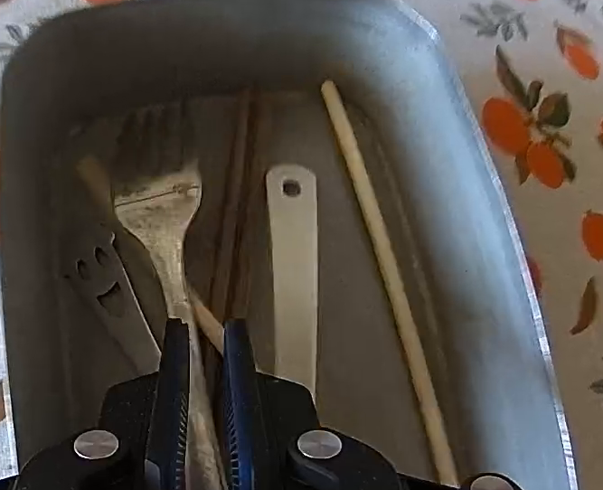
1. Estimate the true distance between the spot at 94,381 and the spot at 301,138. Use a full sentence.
The Euclidean distance from the spot at 94,381 to the spot at 301,138 measures 4 inches.
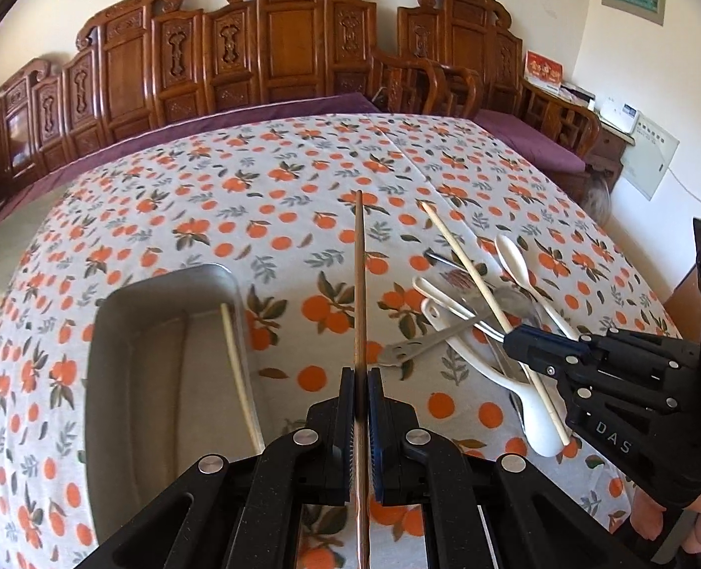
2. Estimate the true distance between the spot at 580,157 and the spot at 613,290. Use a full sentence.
The Euclidean distance from the spot at 580,157 to the spot at 613,290 measures 44 inches.
